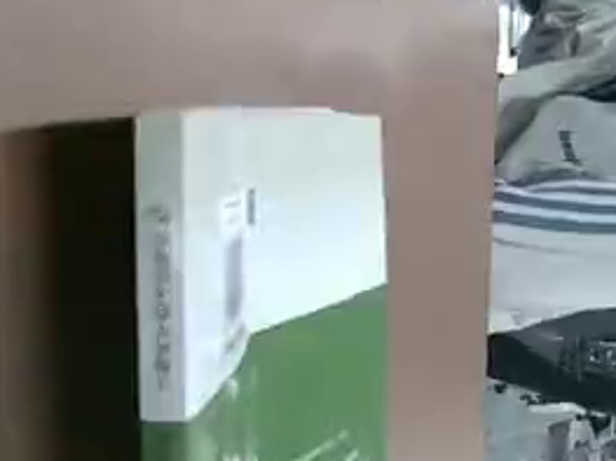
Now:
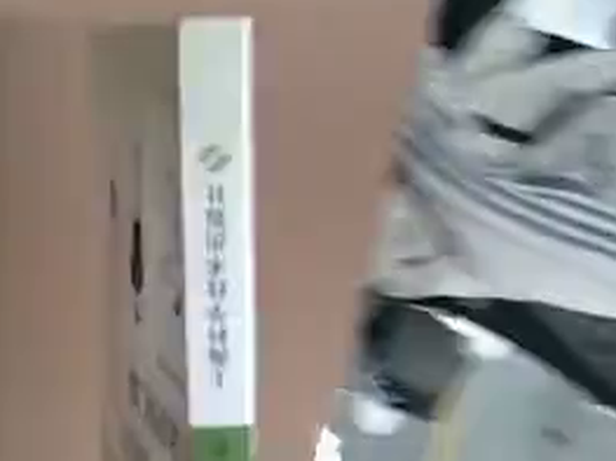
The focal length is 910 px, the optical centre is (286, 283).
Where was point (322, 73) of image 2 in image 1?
[456, 155]
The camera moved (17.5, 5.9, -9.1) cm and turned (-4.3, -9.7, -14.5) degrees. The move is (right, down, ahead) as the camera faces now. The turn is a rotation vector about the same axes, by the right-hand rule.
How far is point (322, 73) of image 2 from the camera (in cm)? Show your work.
Match in image 1: (456, 155)
Lens distortion: small
With the camera's turn undone = (456, 155) rotated by (4.3, 9.7, 14.5) degrees = (662, 147)
Disparity in x = 662 - 322 = 340 px
Pixels from centre = 662 - 286 = 376 px
Depth = (focal length * move right - pixels from centre * move ahead) / disparity = (910 * 17.5 - 376 * (-9.1)) / 340 = (15925 - (-3421.6)) / 340 = 19346.6 / 340 = 56.9 cm
